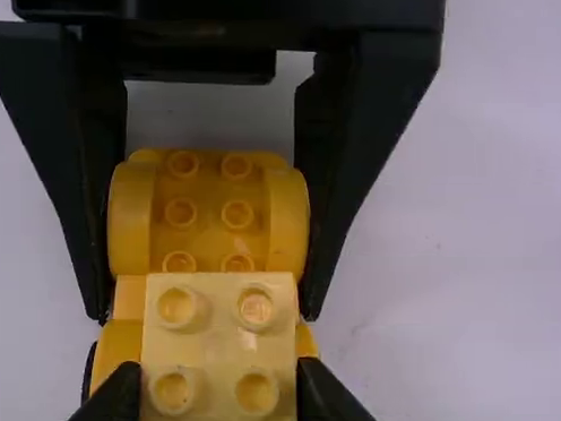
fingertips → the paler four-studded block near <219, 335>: 1.2 centimetres
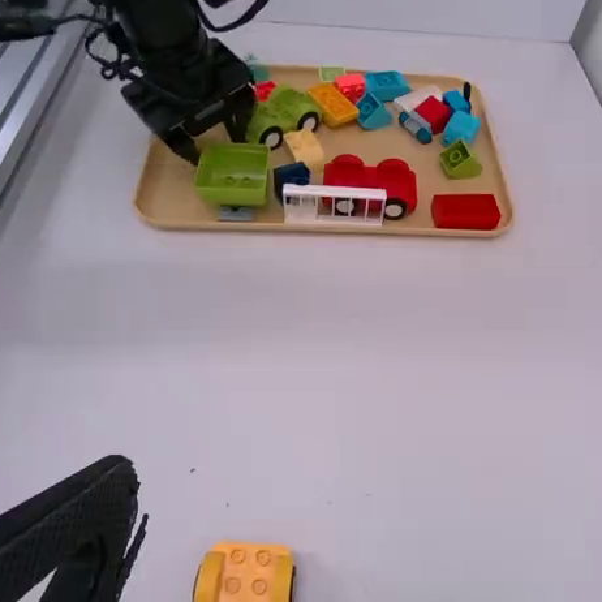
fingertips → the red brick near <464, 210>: 44.2 centimetres
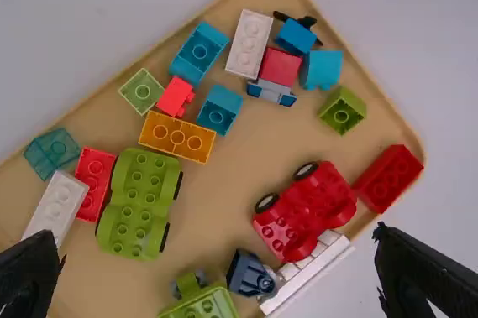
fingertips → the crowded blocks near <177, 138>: 20.9 centimetres
